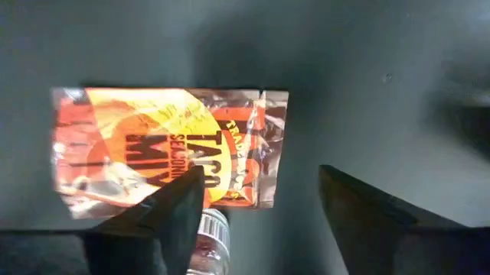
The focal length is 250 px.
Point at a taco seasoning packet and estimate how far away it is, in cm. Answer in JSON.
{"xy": [164, 149], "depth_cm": 14.1}
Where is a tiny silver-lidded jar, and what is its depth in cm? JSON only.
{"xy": [208, 244], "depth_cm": 13.8}
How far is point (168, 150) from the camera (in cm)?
14.2
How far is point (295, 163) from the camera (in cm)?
15.7
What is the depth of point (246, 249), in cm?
17.8
